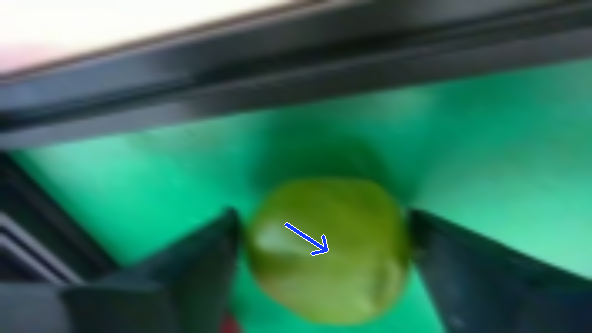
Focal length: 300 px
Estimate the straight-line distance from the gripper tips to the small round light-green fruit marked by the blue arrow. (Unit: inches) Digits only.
0.8
